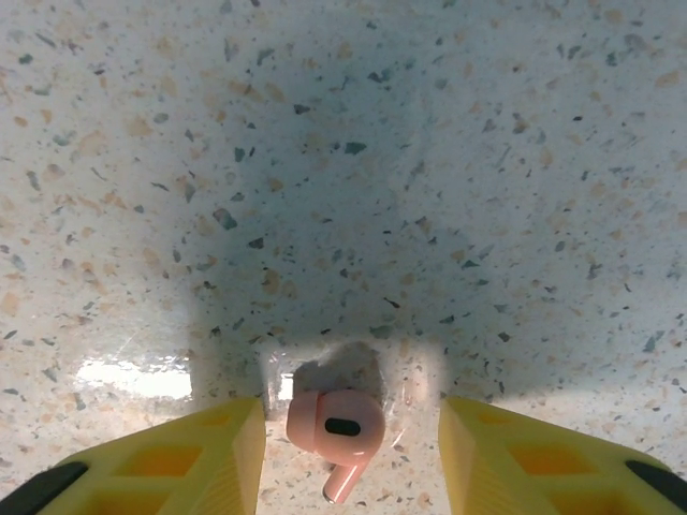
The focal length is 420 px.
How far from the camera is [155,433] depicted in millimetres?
73

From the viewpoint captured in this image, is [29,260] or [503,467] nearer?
[503,467]

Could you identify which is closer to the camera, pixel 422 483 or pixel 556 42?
pixel 556 42

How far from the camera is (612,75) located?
7.5cm

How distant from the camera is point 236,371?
0.09 m

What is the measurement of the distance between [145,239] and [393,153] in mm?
51

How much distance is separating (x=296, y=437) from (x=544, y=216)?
0.07 metres

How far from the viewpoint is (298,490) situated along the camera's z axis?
10.6cm

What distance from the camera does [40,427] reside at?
9.7 centimetres

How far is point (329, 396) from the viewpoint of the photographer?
9.0 centimetres

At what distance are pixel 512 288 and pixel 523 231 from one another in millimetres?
12

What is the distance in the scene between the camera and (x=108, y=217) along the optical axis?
8.0 cm

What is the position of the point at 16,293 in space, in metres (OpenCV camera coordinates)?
(-0.067, 0.006, 0.085)

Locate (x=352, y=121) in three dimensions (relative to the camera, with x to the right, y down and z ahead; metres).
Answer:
(0.001, -0.025, 0.076)

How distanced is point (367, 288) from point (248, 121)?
0.04 m

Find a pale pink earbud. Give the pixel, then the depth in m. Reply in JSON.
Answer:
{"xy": [335, 429], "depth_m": 0.085}

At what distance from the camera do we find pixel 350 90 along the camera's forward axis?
7.4cm

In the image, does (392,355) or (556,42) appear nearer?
(556,42)
